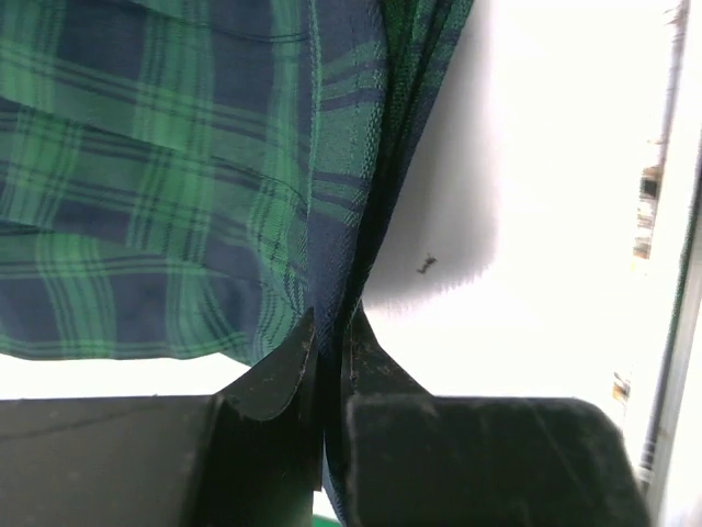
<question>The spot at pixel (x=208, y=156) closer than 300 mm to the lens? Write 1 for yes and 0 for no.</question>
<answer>1</answer>
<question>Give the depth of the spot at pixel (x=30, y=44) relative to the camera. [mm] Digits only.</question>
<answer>182</answer>
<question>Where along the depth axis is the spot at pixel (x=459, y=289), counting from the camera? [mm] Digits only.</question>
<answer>216</answer>
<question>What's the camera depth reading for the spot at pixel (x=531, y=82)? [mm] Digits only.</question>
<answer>171</answer>
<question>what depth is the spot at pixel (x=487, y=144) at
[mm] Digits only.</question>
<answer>186</answer>
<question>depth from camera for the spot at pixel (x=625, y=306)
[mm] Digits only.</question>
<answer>188</answer>
